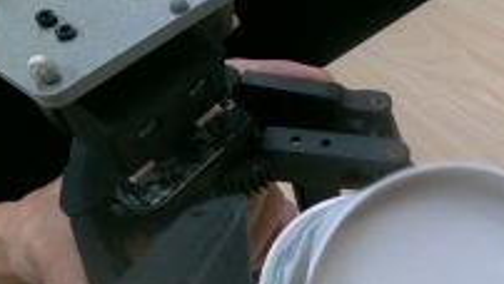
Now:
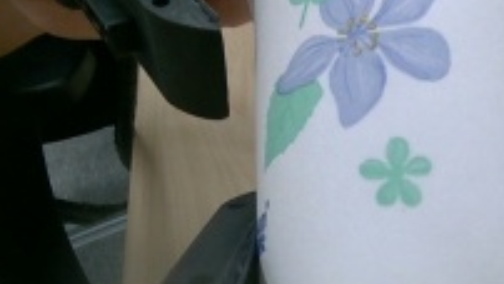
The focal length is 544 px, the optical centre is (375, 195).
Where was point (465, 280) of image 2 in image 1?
out of view
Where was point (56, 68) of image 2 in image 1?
hidden
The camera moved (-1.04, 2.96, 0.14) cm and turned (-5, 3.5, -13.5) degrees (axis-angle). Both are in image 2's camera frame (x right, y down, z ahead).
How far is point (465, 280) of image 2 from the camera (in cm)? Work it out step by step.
In image 1: out of view, so can't triangulate
Estimated depth ≈ 5.9 cm
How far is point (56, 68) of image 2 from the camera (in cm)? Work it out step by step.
In image 1: hidden, so can't triangulate
Estimated depth ≈ 33.4 cm
